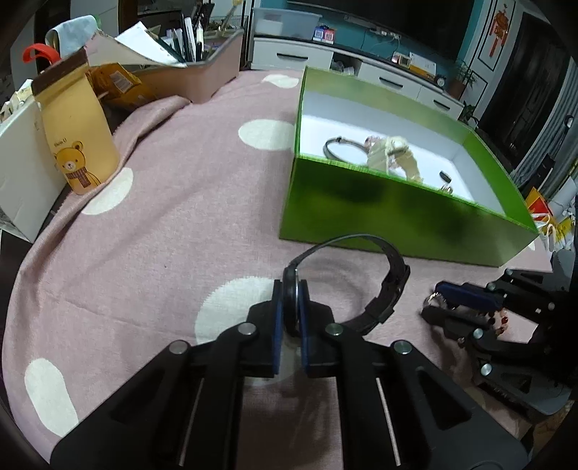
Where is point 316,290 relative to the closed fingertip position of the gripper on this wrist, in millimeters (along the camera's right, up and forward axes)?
(18, -5, 11)

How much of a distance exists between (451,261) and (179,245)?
0.771 feet

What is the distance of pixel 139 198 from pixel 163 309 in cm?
10.2

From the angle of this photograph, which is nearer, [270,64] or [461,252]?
[461,252]

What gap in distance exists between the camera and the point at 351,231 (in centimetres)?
14.4

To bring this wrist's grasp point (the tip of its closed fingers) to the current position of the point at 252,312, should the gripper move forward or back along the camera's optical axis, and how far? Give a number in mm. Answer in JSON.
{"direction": "back", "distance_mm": 38}

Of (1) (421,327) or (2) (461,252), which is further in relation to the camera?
(2) (461,252)

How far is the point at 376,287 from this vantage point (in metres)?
0.148

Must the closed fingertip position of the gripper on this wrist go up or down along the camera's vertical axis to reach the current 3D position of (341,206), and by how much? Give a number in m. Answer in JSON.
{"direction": "up", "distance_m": 0.048}

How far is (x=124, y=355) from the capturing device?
0.303ft

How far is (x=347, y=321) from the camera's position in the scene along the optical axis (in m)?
0.122

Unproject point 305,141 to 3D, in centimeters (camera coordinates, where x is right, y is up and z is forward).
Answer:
(1.8, 9.7, 23.3)

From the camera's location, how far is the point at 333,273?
151mm

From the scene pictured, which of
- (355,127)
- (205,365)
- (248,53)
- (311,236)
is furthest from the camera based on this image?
(248,53)

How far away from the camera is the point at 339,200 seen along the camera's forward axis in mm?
121

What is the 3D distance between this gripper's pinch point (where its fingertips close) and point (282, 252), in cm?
3.0

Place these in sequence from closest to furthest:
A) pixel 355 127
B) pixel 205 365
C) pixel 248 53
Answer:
pixel 205 365 < pixel 355 127 < pixel 248 53

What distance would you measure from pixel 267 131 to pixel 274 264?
0.539ft

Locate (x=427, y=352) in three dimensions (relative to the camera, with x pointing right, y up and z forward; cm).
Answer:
(10.3, -9.1, 12.1)

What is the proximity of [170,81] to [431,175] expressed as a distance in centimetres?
38.4

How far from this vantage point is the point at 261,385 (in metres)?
0.102

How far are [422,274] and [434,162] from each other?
0.682ft

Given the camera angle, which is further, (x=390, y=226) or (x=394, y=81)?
(x=394, y=81)

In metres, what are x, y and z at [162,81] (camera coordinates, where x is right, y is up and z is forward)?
(-0.178, 0.208, 0.222)

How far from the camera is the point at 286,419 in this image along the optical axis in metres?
0.091

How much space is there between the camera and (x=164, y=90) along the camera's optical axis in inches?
9.45

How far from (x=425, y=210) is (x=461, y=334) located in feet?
0.287
